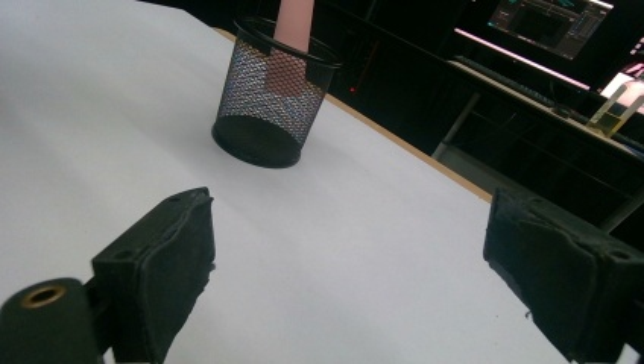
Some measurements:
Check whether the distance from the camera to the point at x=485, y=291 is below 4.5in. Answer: no
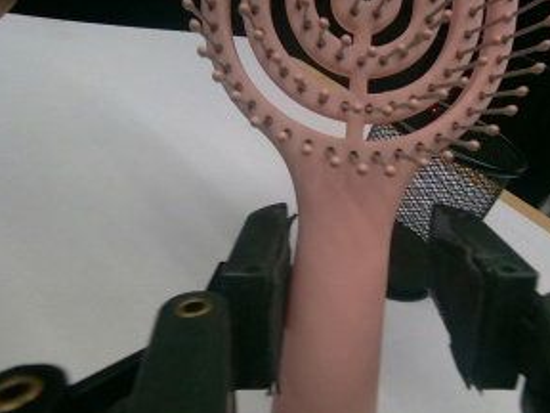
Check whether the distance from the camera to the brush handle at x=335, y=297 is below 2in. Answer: no
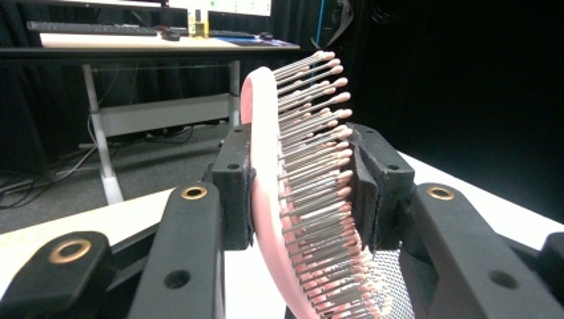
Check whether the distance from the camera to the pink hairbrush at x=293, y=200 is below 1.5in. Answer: no
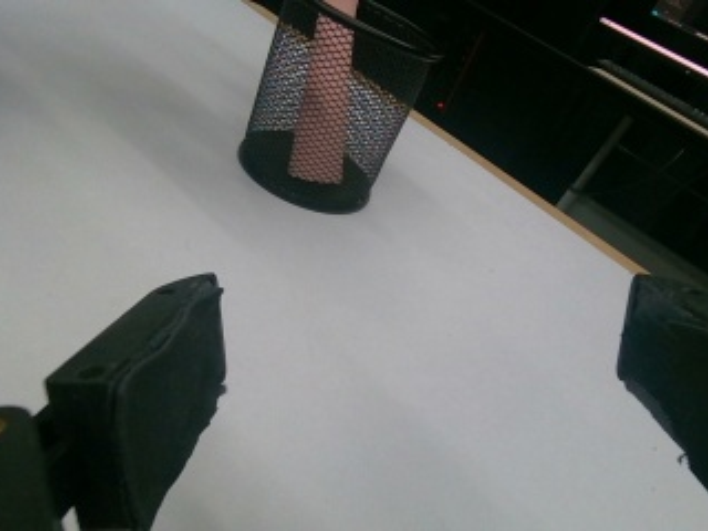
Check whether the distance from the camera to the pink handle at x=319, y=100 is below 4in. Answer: no
